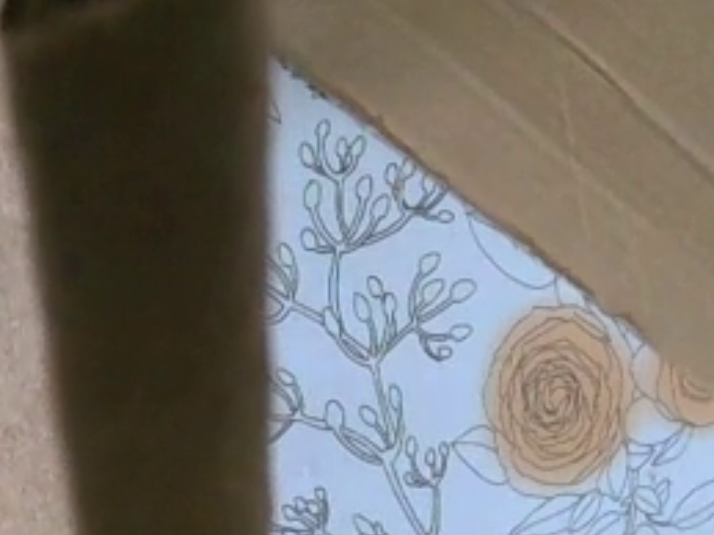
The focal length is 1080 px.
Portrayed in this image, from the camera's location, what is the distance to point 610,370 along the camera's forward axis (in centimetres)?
24.3

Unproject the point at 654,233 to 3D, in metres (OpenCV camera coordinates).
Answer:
(0.063, -0.008, 0.243)

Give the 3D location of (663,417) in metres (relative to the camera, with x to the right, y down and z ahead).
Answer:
(0.067, 0.033, 0.251)

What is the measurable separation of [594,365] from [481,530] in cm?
4.4

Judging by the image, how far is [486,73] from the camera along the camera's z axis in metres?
0.219

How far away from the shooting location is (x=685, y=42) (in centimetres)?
24.2

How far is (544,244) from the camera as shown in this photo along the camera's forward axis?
0.756 feet

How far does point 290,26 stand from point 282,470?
82 millimetres

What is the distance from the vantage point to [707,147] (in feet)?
0.813

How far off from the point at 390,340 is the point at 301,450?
0.028 metres

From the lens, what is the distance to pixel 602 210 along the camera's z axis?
23.6 centimetres

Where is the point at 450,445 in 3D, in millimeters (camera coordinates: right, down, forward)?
(18, 36, 221)

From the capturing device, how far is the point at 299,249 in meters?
0.203

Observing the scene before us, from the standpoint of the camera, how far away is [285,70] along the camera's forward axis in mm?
201

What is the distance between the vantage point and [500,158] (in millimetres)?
223
